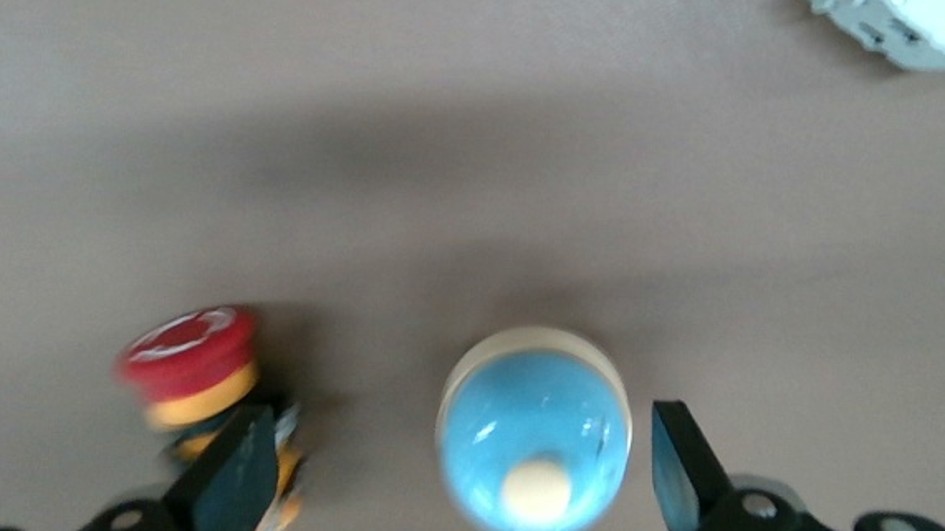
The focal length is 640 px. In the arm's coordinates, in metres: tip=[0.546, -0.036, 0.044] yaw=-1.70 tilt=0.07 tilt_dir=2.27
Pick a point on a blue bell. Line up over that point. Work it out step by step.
Blue bell: at (533, 432)
Spot straight below the gripper: (478, 332)
Gap right in the image ≈ 0.018 m
Gap up in the image ≈ -0.016 m
Image right, in the arm's axes = (cos(yaw), sin(yaw)) = (cos(-1.70), sin(-1.70)) = (-0.129, -0.992)
Image up, in the arm's axes = (-sin(yaw), cos(yaw)) = (0.992, -0.129)
Move = gap right · image right + gap up · image up = 0.018 · (-0.129, -0.992) + (-0.016) · (0.992, -0.129) = (-0.018, -0.016) m
New position = tip + move = (0.546, -0.036) + (-0.018, -0.016) = (0.528, -0.052) m
Length of the move = √((-0.018)² + (-0.016)²) = 0.024 m
Lined up before the move (within 0.02 m)? 0.024 ≥ 0.02, so no
